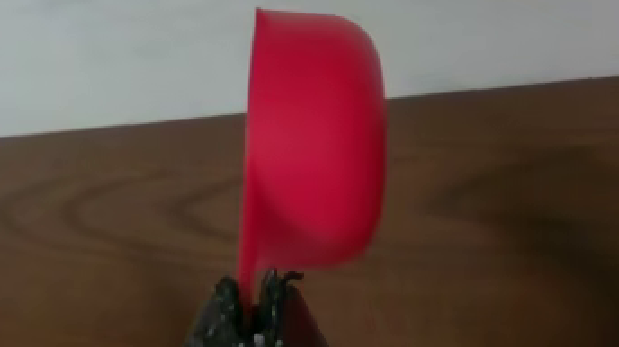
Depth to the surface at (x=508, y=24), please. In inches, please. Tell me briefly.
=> Close to 16.2in.
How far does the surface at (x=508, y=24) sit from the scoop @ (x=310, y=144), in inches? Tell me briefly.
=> 14.2in
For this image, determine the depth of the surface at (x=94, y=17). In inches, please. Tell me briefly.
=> The depth is 18.2in.
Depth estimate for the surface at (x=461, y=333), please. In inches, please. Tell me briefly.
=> That's 13.3in.
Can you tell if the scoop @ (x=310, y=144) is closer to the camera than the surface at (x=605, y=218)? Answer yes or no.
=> Yes
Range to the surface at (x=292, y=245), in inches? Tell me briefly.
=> Estimated at 3.7in.
